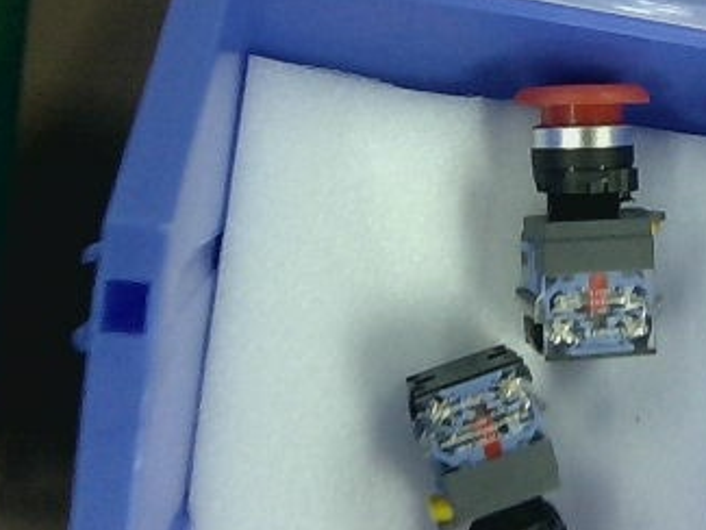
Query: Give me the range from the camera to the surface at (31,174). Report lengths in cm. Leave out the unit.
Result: 32.1
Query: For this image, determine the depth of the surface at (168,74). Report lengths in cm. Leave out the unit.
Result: 21.2
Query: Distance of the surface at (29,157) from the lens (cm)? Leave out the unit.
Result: 32.0
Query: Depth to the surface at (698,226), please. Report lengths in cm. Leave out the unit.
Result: 30.0
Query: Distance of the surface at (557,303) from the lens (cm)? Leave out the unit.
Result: 27.3
